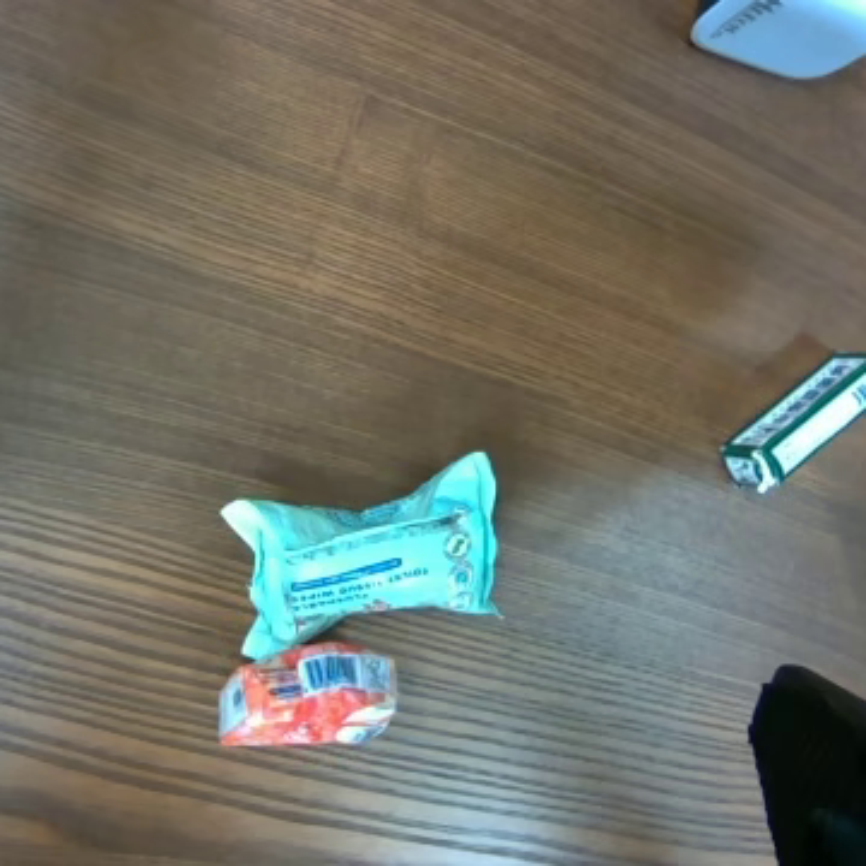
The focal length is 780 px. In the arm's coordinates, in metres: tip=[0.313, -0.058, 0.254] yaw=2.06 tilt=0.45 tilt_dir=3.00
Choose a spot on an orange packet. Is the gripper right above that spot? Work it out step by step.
Orange packet: pixel (304, 698)
Going straight down, the gripper lands at: (209, 453)
Error right in the picture: about 0.035 m
Error up in the picture: about -0.099 m
Picture right, in the arm's axes = (cos(yaw), sin(yaw)) = (cos(2.06), sin(2.06)) = (-0.470, 0.883)
Picture up, in the arm's axes = (-sin(yaw), cos(yaw)) = (-0.883, -0.470)
Move = error right * picture right + error up * picture up = 0.035 * (-0.470, 0.883) + (-0.099) * (-0.883, -0.470) = (0.071, 0.077) m
New position = tip + move = (0.313, -0.058) + (0.071, 0.077) = (0.384, 0.019) m
Distance to move = sqrt(0.071^2 + 0.077^2) = 0.105 m
Lined up (within 0.02 m)? 0.105 >= 0.02, so no
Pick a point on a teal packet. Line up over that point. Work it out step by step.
Teal packet: pixel (400, 554)
Going straight down, the gripper lands at: (209, 453)
Error right in the picture: about 0.078 m
Error up in the picture: about -0.040 m
Picture right, in the arm's axes = (cos(yaw), sin(yaw)) = (cos(2.06), sin(2.06)) = (-0.470, 0.883)
Picture up, in the arm's axes = (-sin(yaw), cos(yaw)) = (-0.883, -0.470)
Move = error right * picture right + error up * picture up = 0.078 * (-0.470, 0.883) + (-0.040) * (-0.883, -0.470) = (-0.001, 0.088) m
New position = tip + move = (0.313, -0.058) + (-0.001, 0.088) = (0.312, 0.030) m
Distance to move = sqrt((-0.001)^2 + 0.088^2) = 0.088 m
Already lined up (within 0.02 m)? 0.088 >= 0.02, so no
